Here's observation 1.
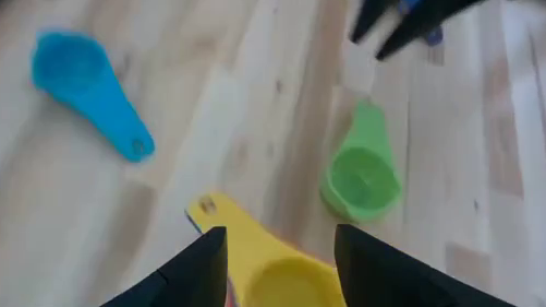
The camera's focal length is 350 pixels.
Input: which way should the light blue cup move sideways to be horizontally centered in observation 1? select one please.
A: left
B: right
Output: B
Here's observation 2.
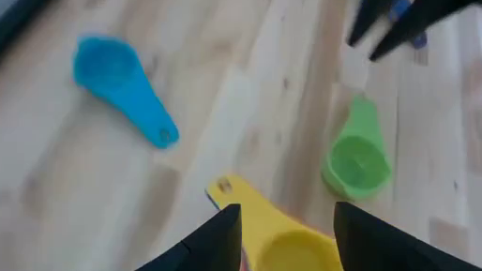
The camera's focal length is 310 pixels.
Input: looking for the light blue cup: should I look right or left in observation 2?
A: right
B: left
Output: B
